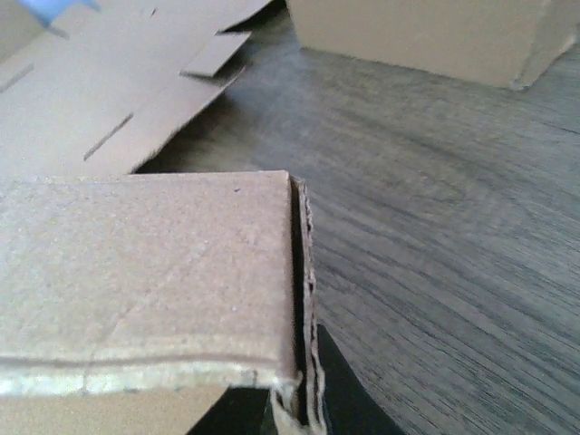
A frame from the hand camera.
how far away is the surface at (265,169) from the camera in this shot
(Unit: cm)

around 24.3 centimeters

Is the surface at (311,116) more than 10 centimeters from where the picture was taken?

yes

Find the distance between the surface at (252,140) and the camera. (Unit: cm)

around 26.3 centimeters

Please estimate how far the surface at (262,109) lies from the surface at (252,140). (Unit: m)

around 0.035 meters

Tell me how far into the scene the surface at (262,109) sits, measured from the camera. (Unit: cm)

around 28.1 centimeters

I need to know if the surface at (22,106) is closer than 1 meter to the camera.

yes

